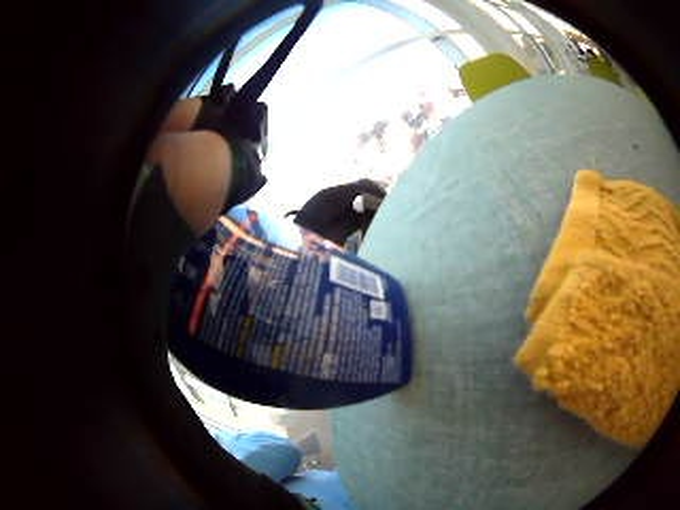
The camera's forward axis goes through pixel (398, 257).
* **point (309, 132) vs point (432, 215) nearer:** Point (432, 215).
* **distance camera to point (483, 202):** 0.125 meters.
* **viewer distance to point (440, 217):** 0.161 meters.
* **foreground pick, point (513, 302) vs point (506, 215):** Point (513, 302).
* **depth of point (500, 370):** 0.067 meters.
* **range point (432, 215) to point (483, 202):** 0.059 meters.
